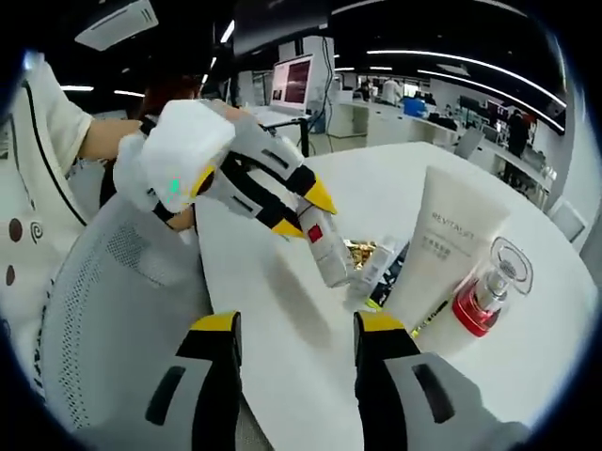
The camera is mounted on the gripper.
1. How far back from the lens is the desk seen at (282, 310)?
23.0 cm.
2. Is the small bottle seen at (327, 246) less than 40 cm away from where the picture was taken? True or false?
true
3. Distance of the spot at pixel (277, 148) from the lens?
Depth: 15.9 cm.
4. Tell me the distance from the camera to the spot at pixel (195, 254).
It's roughly 30.9 cm from the lens.
